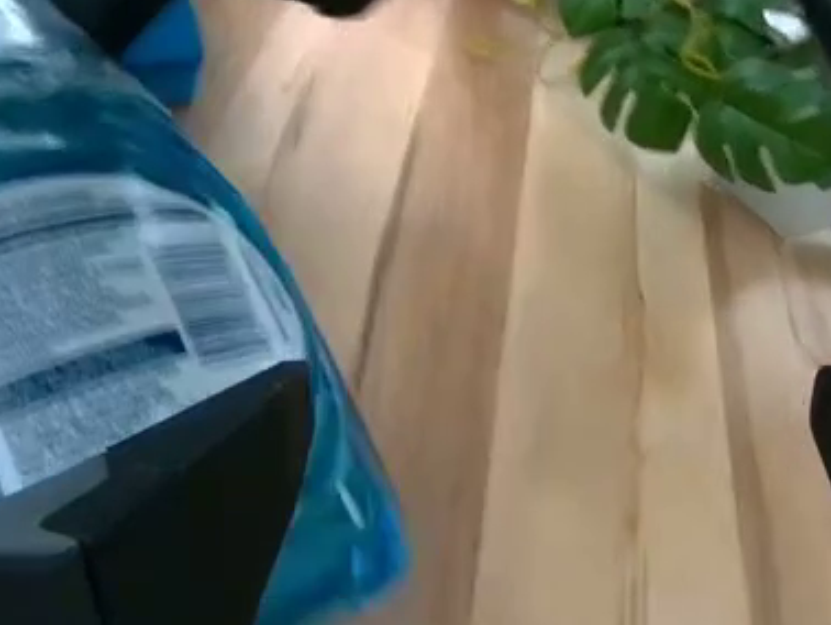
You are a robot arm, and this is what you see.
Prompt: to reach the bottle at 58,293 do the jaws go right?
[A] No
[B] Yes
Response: [A] No

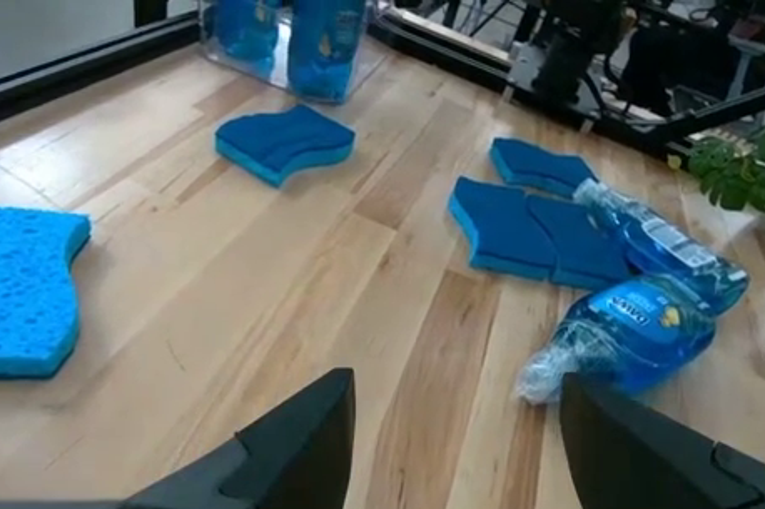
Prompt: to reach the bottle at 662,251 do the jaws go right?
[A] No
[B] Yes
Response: [B] Yes

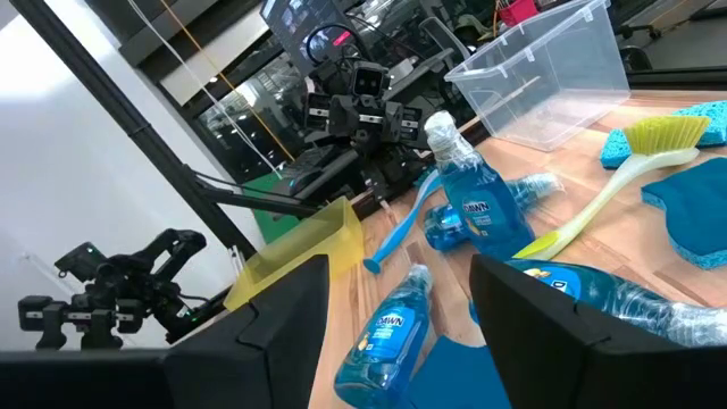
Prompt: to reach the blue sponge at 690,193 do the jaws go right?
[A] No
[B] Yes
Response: [B] Yes

